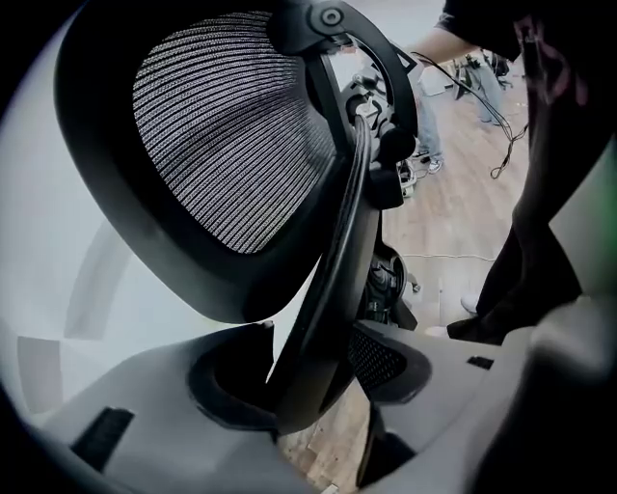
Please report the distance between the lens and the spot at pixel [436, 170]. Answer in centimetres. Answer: The spot at pixel [436, 170] sits about 97.6 cm away.
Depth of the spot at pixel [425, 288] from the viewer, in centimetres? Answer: Depth: 79.3 cm.
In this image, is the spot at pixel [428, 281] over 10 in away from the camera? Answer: Yes
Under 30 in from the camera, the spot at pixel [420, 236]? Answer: No
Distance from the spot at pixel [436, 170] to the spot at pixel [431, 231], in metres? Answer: Roughly 0.643 m in a straight line.
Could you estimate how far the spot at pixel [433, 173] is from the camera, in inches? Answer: Roughly 39.0 in from the viewpoint.
